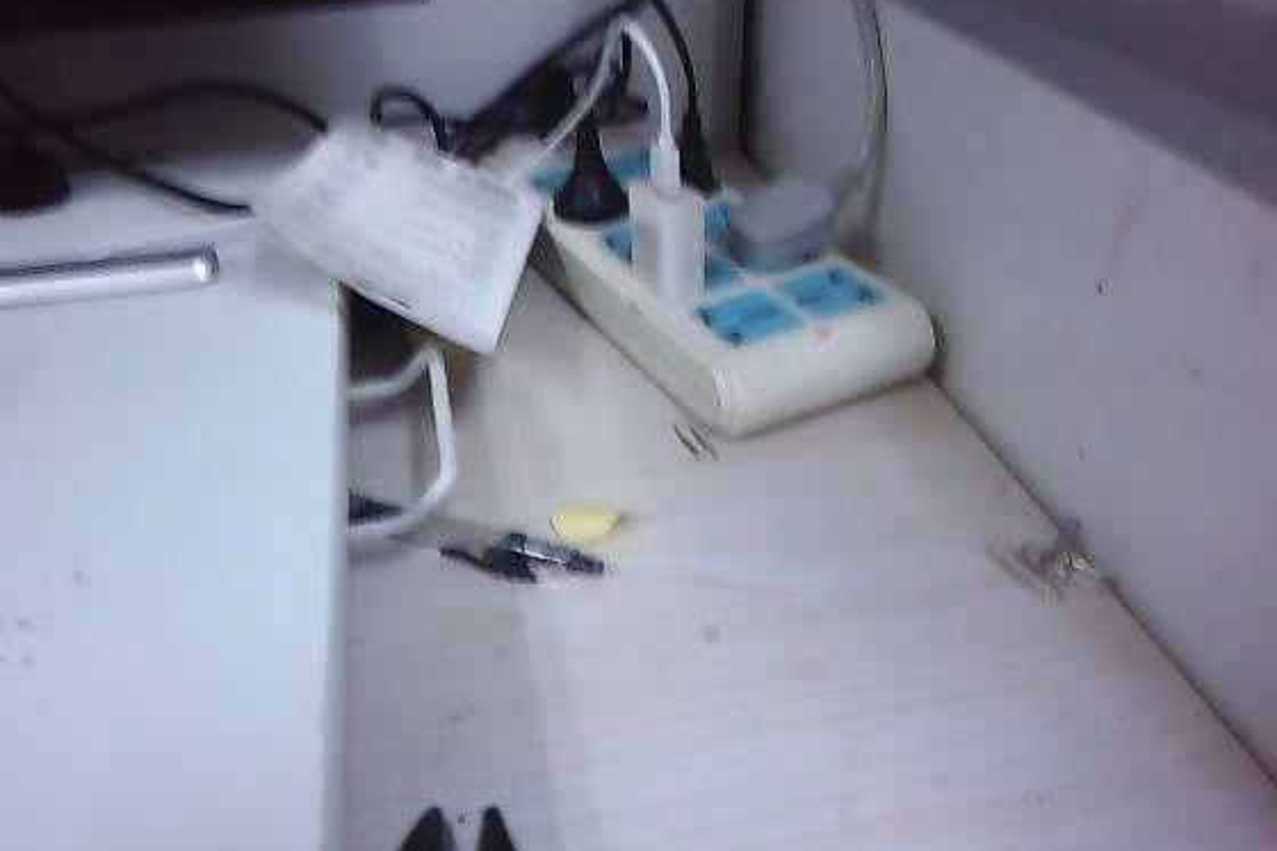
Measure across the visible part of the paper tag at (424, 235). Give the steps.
True size ≈ 10.8 cm
Edges: (280, 171), (521, 279)
Apparent size = √((521 - 280)² + (279 - 171)²) = 264 px
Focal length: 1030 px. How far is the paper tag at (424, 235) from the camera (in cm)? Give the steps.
Distance from the camera = focal length · true size / apparent size = 1030 · 10.8 / 264 = 42.1 cm
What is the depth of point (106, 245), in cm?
44.0
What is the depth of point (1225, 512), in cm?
27.0
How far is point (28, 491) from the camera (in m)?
0.297
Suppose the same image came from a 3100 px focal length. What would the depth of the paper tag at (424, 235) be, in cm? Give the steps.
Distance from the camera = focal length · true size / apparent size = 3100 · 10.8 / 264 = 126.8 cm
